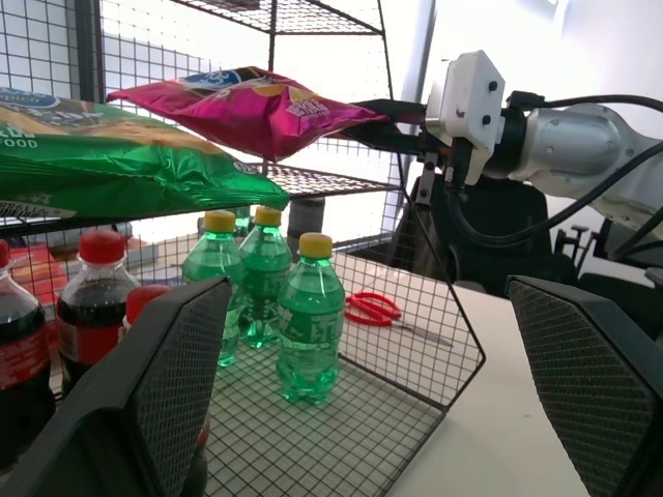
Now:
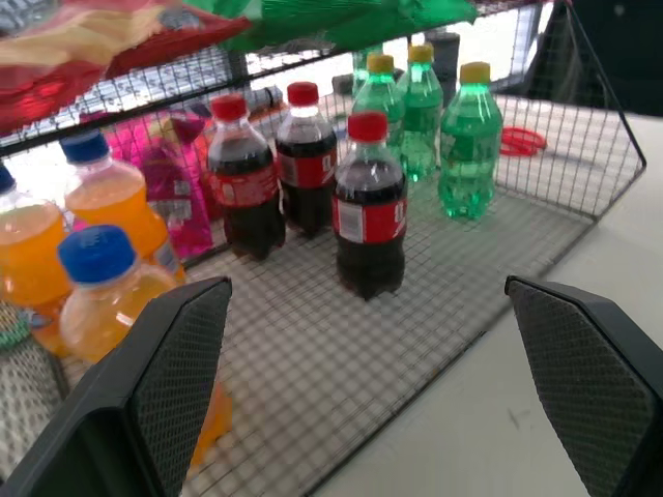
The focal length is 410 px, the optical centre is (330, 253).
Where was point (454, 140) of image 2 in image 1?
[291, 315]
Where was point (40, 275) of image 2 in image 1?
out of view
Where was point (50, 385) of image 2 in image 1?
out of view
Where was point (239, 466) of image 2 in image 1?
out of view
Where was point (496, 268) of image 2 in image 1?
[331, 481]
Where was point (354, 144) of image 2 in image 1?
hidden
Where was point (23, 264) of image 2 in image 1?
out of view
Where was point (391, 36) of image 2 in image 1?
[165, 207]
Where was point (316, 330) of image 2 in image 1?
out of view
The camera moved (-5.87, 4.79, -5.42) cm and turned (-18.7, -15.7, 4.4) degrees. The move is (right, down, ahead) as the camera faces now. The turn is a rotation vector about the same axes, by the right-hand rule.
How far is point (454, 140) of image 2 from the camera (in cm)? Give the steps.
Match in image 1: (291, 315)
Lens distortion: small
Corrected for the turn = (291, 315) rotated by (18.7, 15.7, -4.4) degrees = (405, 178)
Shift in x = 405 - 454 = -49 px
Pixels from centre = 405 - 330 = 75 px
Depth = (focal length * move right - pixels from centre * move ahead) / shift = (410 * (-5.87) - 75 * (-5.42)) / (-49) = (-2406.7 - (-406.5)) / (-49) = -2000.2 / (-49) = 40.8 cm
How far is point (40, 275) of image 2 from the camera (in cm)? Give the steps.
Match in image 1: out of view, so can't triangulate
Depth ~ 28.5 cm
